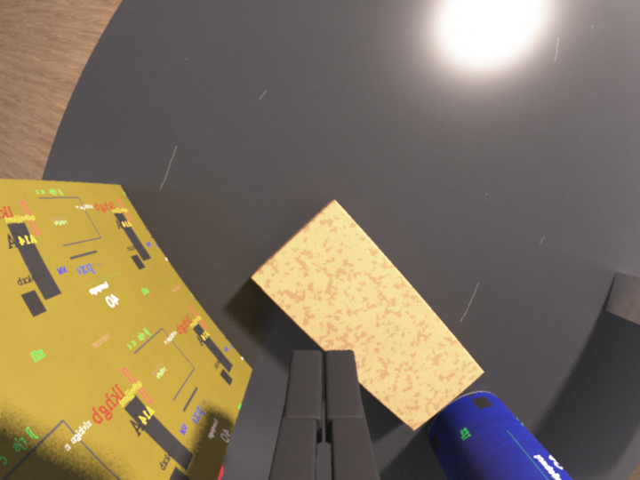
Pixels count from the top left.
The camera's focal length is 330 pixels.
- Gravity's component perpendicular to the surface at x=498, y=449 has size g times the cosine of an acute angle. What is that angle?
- 90 degrees
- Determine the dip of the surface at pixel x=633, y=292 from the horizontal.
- 90 degrees
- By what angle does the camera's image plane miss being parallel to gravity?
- 83 degrees
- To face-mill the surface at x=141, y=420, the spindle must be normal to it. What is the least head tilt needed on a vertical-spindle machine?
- 90 degrees
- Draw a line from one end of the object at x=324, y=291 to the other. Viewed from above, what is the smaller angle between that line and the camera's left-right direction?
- 47 degrees
